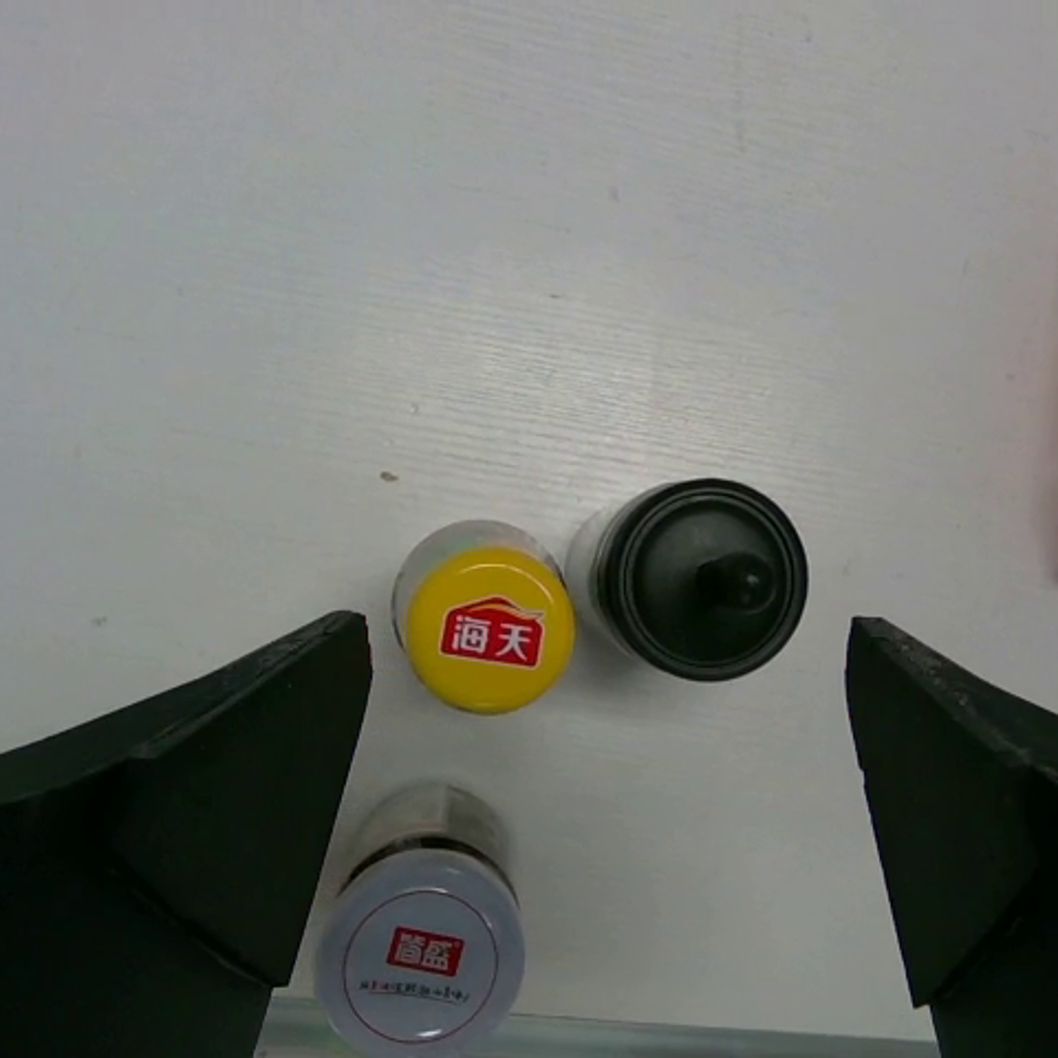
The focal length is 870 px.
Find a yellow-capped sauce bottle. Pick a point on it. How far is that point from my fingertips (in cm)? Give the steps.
Where the fingertips would meet: pixel (602, 635), depth ≈ 14.9 cm
Yellow-capped sauce bottle: pixel (481, 607), depth ≈ 16.5 cm
Forward = object depth - fingertip depth = 16.5 - 14.9 = 1.6 cm
Right of the fingertips ≈ -2.3 cm
Down from the fingertips ≈ -0.3 cm
Distance = sqrt(forward^2 + right^2 + down^2) = sqrt(1.6^2 + (-2.3)^2 + (-0.3)^2) = 2.8 cm
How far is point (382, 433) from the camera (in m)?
0.343
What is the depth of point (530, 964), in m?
0.347
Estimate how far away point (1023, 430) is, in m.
0.399
